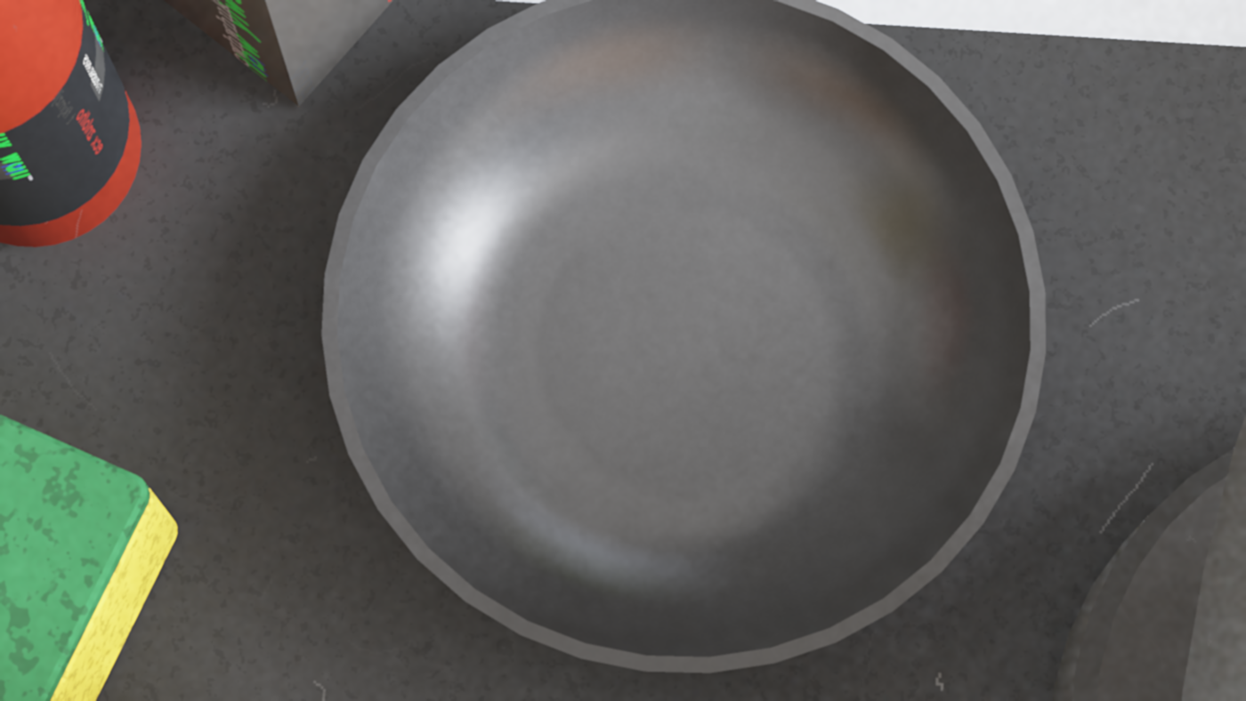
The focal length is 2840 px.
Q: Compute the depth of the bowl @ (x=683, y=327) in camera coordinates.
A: 22.8 in.
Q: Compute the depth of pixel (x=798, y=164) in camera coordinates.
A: 23.0 in.
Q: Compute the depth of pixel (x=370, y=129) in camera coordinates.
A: 23.4 in.
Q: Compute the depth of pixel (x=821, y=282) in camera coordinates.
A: 22.9 in.
